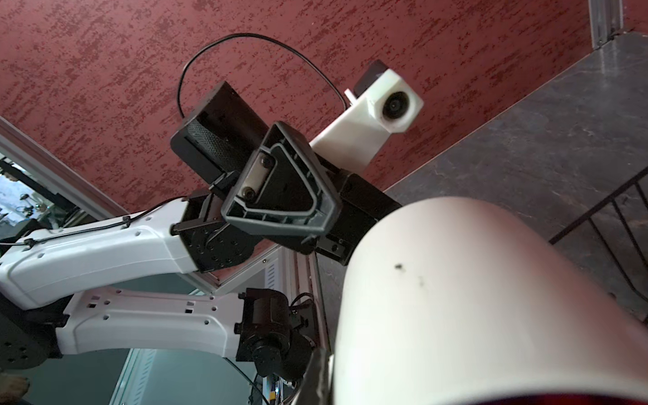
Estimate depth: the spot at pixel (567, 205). approx. 40.9 centimetres
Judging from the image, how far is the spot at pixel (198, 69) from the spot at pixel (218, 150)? approx. 35.7 centimetres
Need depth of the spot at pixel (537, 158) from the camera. approx. 48.0 centimetres
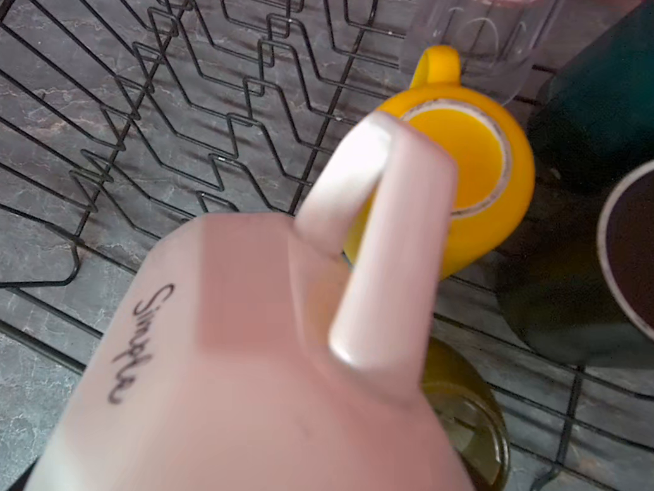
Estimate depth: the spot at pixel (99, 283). approx. 30.6 centimetres
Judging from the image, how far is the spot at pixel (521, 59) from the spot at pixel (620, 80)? approx. 6.1 centimetres
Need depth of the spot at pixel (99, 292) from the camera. approx. 30.5 centimetres
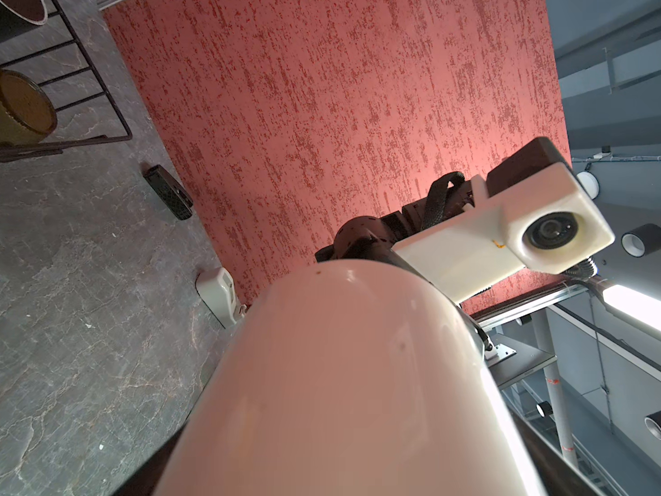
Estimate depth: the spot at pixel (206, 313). approx. 62.0 centimetres
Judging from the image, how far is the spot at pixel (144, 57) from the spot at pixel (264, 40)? approx. 27.2 centimetres
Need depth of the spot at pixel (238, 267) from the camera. approx. 83.1 centimetres
